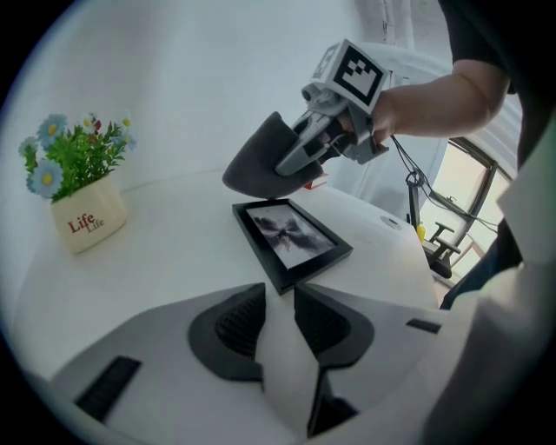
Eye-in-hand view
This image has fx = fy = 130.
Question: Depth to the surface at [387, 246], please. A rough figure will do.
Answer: Its depth is about 8 in.

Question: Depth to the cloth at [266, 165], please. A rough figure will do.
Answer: Its depth is about 7 in.

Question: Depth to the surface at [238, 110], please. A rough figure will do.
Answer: Its depth is about 13 in.

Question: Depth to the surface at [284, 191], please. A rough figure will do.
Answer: Its depth is about 8 in.

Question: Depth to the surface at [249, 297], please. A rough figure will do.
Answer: Its depth is about 3 in.

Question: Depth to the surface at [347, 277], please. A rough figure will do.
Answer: Its depth is about 5 in.

